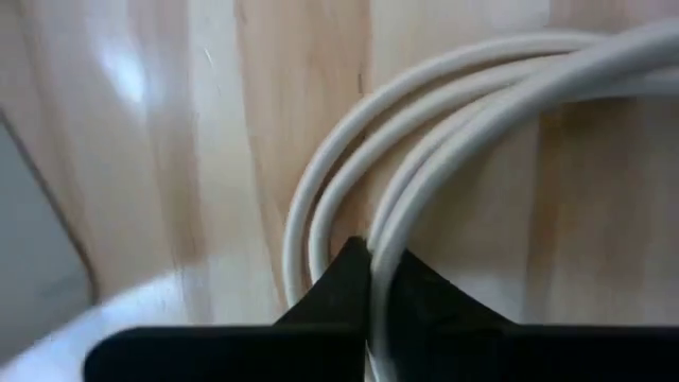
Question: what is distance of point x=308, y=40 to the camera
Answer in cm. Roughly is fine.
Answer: 12

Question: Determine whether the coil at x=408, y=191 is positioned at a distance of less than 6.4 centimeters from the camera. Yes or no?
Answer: No.

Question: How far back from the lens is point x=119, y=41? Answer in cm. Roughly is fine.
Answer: 13

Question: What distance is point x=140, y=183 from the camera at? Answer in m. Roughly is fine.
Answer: 0.14

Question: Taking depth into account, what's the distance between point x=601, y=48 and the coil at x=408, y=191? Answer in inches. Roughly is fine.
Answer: 2

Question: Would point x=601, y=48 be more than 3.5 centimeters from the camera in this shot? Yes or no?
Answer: Yes.

